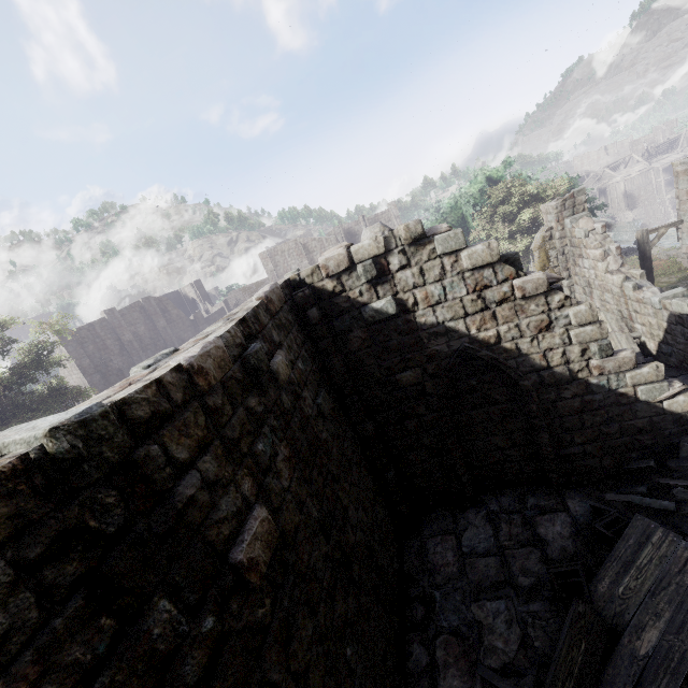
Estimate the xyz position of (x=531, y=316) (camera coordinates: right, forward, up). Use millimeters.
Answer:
(3747, 6871, 548)

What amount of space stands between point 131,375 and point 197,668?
2.26m

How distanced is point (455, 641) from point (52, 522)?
287 inches

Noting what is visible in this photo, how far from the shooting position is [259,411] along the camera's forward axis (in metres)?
4.02

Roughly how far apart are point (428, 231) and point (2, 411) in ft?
87.1

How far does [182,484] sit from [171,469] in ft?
0.50

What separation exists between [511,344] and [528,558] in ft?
14.4

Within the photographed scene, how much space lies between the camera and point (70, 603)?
1.72 meters

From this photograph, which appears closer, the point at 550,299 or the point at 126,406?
the point at 126,406

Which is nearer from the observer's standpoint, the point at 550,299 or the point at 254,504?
the point at 254,504

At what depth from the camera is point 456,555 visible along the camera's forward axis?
300 inches

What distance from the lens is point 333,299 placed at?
7172 millimetres

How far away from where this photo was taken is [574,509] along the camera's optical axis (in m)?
7.60

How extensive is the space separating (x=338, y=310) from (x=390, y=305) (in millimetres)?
1107

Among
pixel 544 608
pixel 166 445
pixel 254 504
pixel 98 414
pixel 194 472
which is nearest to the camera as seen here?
pixel 98 414

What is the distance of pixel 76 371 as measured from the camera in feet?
122

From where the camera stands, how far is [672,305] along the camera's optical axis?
989cm

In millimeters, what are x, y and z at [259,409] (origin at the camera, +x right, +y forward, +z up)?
(-991, 4039, -764)

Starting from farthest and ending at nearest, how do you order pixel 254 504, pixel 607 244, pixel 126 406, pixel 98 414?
pixel 607 244, pixel 254 504, pixel 126 406, pixel 98 414

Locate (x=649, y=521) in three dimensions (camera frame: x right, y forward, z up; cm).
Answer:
(537, 604, -312)

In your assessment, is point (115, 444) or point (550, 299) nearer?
point (115, 444)

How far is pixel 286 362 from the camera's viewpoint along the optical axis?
5090 mm

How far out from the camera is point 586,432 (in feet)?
25.1
